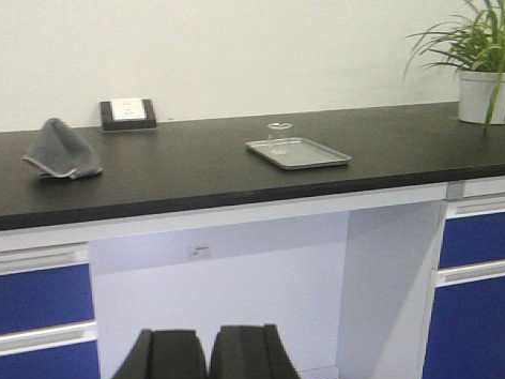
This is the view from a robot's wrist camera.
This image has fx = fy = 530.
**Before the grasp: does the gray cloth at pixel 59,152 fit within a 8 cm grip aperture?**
No.

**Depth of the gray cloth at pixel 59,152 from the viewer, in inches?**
~38.6 in.

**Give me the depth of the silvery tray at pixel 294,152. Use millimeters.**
~1114 mm.

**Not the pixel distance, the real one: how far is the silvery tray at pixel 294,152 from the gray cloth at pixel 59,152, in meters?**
~0.479 m.

